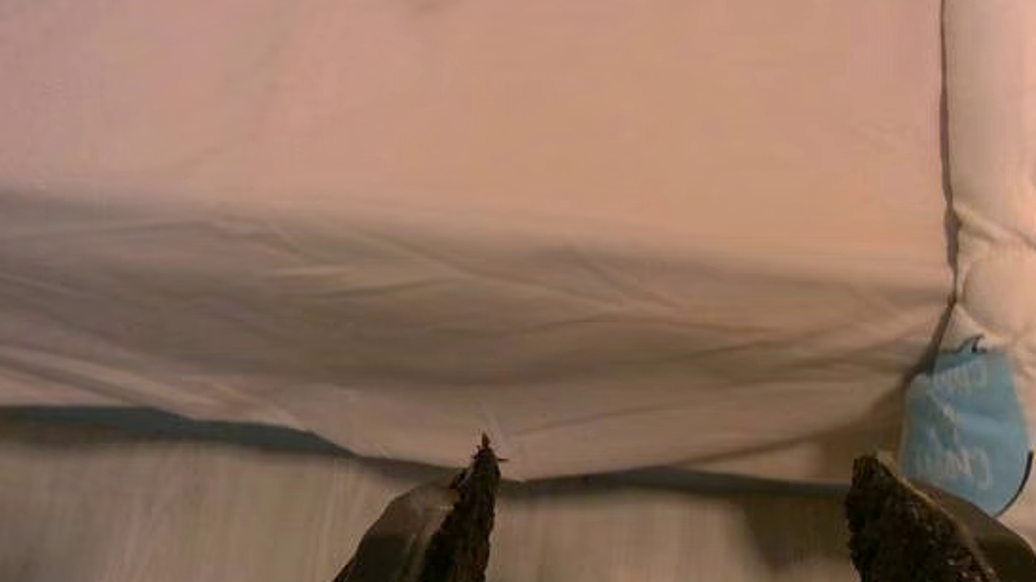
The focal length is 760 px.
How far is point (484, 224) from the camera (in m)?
0.347
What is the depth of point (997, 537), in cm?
8.1
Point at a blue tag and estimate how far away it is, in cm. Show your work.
Location: (964, 433)
Edge pixels: (908, 390), (1033, 450)
Size in pixels = sqrt((1033 - 908)^2 + (450 - 390)^2) = 139 px
True size ≈ 6.1 cm
Depth = focal length * true size / size in pixels = 760 * 6.1 / 139 = 33.4 cm
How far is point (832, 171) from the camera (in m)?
0.343
